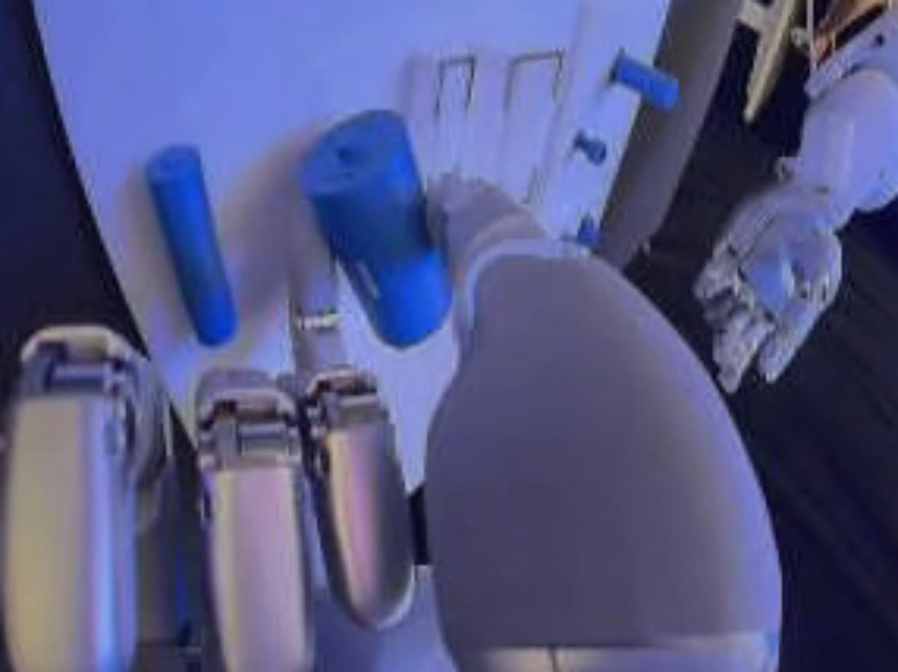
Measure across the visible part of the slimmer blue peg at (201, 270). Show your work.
Actual span ≈ 4.7 cm
Edge pixels: (167, 150), (223, 343)
Span in pixels = √((223 − 167)² + (343 − 150)²) = 201 px
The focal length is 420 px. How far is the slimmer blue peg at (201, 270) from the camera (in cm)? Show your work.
Depth = focal length × actual span ÷ span in pixels = 420 × 4.7 ÷ 201 = 9.8 cm
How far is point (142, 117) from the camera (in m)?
0.09
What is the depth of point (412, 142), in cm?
15.3
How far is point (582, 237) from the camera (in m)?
0.33
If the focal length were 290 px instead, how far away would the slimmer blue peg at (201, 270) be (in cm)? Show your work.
Depth = focal length × actual span ÷ span in pixels = 290 × 4.7 ÷ 201 = 6.8 cm
